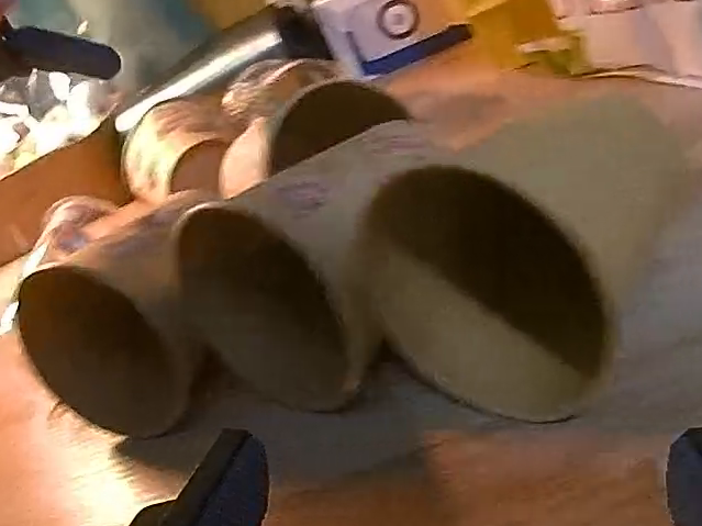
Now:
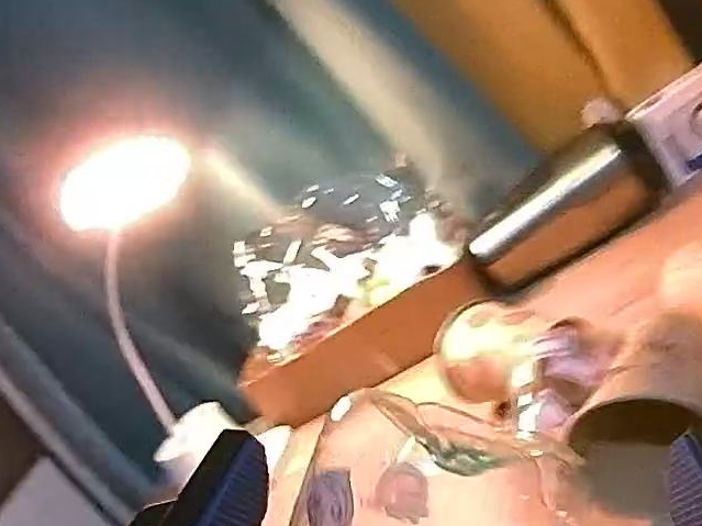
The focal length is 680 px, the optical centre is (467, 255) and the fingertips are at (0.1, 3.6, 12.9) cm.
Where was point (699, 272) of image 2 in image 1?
[242, 146]
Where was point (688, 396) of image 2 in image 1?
[133, 280]
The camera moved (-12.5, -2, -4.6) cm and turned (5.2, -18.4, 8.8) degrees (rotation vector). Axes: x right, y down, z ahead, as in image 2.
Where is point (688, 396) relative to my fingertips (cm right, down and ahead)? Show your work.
Match in image 1: (133, 280)
Lens distortion: too large to triangulate
Depth ≈ 25.7 cm
Right of the camera ≈ 8.8 cm
Down from the camera ≈ 5.6 cm
Offset = (right, down, depth) − fingertips = (8.8, 5.6, 25.7) − (0.1, 3.6, 12.9) = (8.7, 2.0, 12.8) cm
Would the fingertips close on that exact spot? no
